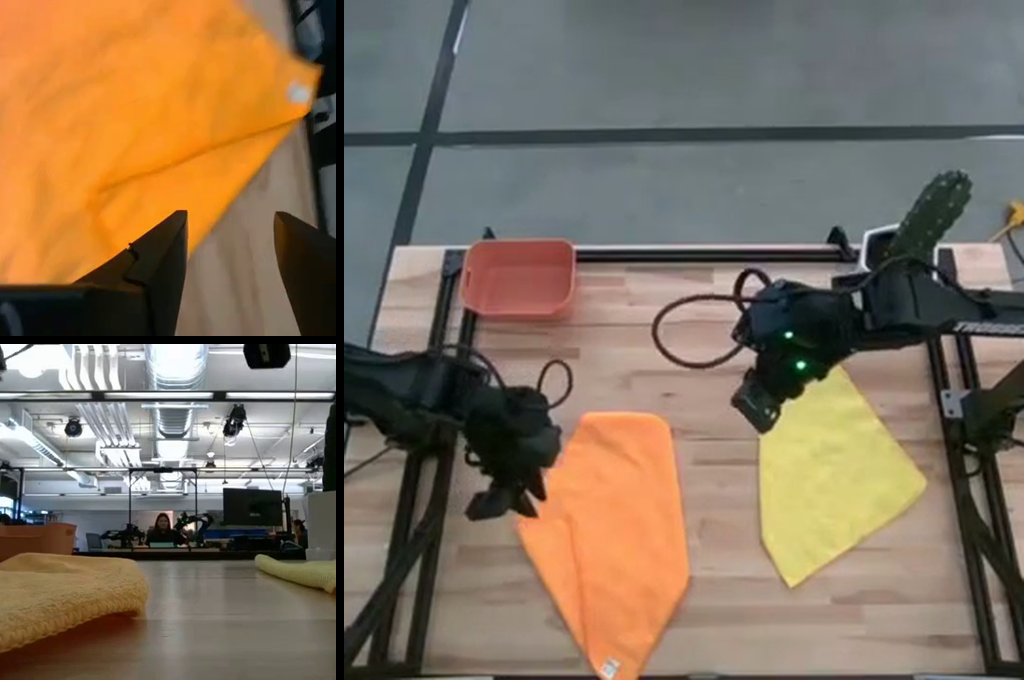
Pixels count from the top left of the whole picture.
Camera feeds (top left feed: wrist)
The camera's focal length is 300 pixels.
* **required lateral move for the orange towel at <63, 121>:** left
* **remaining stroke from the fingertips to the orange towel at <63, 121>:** 10.7 cm
